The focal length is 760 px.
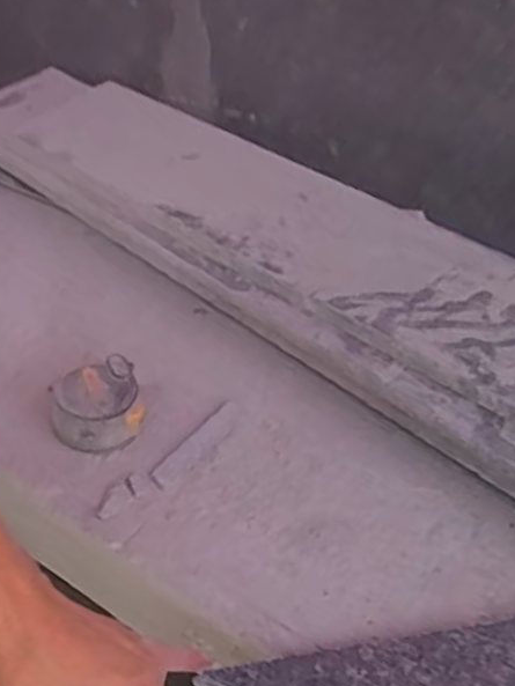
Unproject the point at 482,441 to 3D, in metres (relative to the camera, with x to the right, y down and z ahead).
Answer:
(0.155, 0.072, 0.543)

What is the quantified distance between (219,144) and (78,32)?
0.840 feet

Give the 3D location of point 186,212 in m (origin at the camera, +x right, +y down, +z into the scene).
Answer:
(-0.067, -0.116, 0.720)

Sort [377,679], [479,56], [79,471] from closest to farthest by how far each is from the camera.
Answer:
1. [377,679]
2. [79,471]
3. [479,56]

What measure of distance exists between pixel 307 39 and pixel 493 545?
497 mm

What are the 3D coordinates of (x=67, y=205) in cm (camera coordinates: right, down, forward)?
(-19.7, -13.7, 79.6)

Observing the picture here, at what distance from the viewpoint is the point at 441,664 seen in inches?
18.10

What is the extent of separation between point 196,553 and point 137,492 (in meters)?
0.069

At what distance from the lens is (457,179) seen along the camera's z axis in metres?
0.768

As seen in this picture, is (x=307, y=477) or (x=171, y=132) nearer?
(x=307, y=477)

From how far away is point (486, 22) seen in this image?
2.209 ft

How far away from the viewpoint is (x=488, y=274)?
25.64 inches

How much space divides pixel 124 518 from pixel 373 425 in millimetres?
220

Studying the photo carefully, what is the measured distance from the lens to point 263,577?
52.9cm

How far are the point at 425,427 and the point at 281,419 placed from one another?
0.124 metres

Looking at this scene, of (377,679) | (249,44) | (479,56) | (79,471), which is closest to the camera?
(377,679)

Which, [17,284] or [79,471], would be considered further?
[17,284]

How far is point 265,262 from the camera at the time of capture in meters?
0.661

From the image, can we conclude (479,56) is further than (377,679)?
Yes

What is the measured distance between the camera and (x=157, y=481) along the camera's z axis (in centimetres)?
58.1

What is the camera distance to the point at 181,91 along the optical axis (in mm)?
891

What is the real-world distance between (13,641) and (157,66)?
27.57 inches

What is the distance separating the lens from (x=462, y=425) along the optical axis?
0.556 metres
